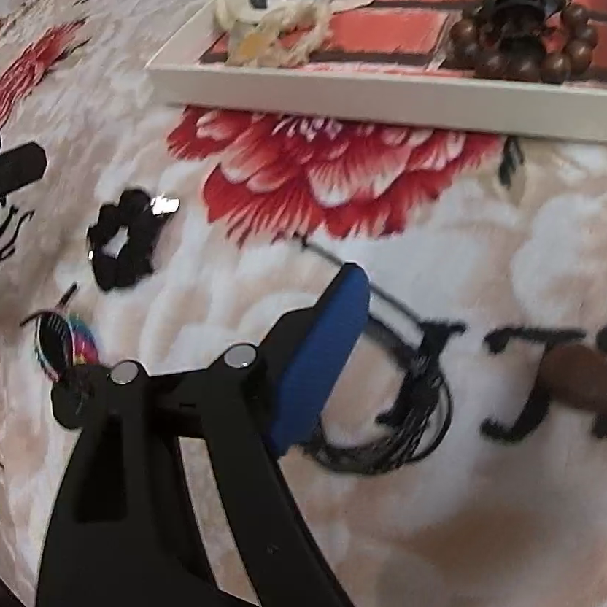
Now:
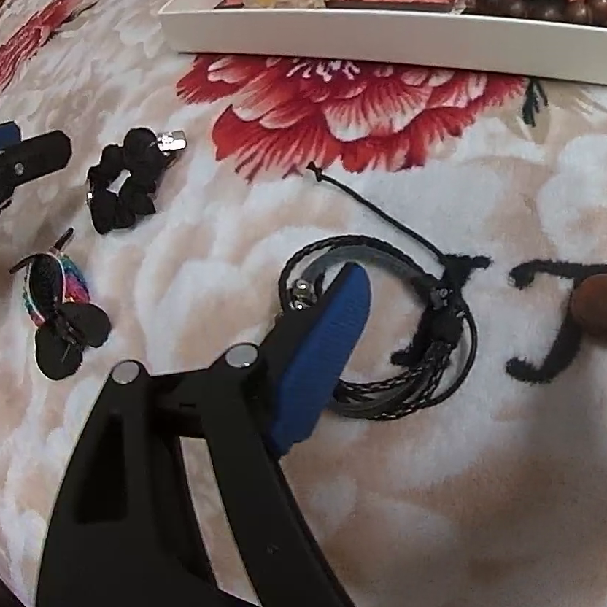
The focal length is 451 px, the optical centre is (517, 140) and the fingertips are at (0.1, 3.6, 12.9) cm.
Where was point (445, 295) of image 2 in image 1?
[424, 363]
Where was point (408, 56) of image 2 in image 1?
[388, 115]
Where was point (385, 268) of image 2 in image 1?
[368, 335]
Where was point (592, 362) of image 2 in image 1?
[560, 424]
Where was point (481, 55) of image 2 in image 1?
[458, 114]
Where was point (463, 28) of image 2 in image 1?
[440, 90]
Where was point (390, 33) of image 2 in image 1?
[369, 94]
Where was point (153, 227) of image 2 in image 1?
[152, 287]
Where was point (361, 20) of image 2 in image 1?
[340, 82]
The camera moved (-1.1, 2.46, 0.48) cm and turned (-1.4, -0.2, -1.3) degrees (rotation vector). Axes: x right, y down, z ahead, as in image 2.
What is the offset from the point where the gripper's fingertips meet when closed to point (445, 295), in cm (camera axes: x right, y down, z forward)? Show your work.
Match in image 1: (424, 363)
Lens distortion: too large to triangulate
Depth by eye ≈ 14.5 cm
Right of the camera ≈ -2.4 cm
Down from the camera ≈ 5.2 cm
From the fingertips = (right, down, depth) - fingertips = (-2.4, 5.2, 14.5) - (0.1, 3.6, 12.9) = (-2.5, 1.6, 1.6) cm
Would closing now pinch that exact spot? no
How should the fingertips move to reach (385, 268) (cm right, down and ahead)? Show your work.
Match in image 1: (368, 335)
Lens distortion: too large to triangulate
Depth by eye ≈ 15.7 cm
Right of the camera ≈ -4.9 cm
Down from the camera ≈ 4.7 cm
From the fingertips = (right, down, depth) - fingertips = (-4.9, 4.7, 15.7) - (0.1, 3.6, 12.9) = (-5.0, 1.1, 2.8) cm
Would closing now pinch that exact spot? no
